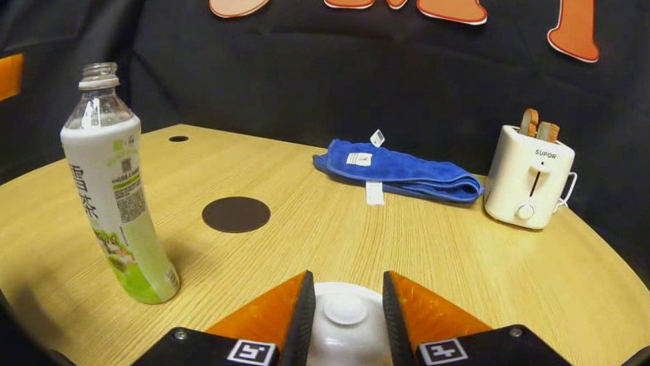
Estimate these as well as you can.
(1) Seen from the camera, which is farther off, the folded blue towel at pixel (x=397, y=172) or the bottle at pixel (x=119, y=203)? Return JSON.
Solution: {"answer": "folded blue towel"}
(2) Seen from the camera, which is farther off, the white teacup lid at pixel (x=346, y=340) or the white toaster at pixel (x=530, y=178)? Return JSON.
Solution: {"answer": "white toaster"}
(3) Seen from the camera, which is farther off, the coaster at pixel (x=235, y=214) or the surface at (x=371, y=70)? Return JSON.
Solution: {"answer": "surface at (x=371, y=70)"}
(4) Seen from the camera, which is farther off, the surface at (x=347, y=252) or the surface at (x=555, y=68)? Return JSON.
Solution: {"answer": "surface at (x=555, y=68)"}
